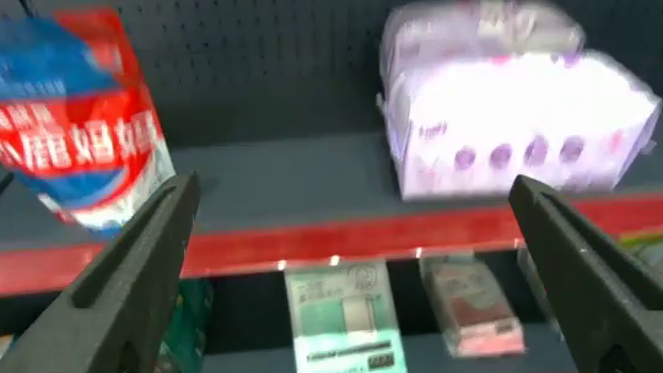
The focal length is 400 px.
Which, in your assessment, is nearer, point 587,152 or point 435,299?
point 587,152

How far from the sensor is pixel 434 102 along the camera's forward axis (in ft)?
1.094

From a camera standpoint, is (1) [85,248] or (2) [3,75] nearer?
(2) [3,75]

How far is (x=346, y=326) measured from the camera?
63.1 cm

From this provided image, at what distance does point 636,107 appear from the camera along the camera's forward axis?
12.75 inches

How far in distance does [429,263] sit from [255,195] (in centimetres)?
48.0

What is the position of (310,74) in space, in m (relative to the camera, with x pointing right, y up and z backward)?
(-0.031, 0.159, -0.584)

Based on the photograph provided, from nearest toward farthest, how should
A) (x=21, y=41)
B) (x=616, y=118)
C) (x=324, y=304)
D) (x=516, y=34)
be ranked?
(x=21, y=41) < (x=616, y=118) < (x=516, y=34) < (x=324, y=304)

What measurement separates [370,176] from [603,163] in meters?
0.204

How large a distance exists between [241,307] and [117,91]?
52.8 centimetres

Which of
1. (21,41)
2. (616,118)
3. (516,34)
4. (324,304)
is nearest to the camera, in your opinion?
(21,41)

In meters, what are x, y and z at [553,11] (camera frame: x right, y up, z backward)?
(0.237, 0.186, -0.441)

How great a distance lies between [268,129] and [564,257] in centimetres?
41.9

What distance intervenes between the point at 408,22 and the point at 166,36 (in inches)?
12.60

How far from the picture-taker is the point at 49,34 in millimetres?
264

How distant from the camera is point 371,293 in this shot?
0.654m

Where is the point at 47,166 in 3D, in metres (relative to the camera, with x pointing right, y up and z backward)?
(-0.226, 0.016, -0.318)

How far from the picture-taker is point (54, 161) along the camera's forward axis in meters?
0.317

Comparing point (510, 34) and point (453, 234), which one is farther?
point (510, 34)

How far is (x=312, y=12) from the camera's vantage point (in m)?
0.542

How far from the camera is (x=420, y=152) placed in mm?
341

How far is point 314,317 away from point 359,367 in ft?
0.335

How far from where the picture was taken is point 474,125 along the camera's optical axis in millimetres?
329
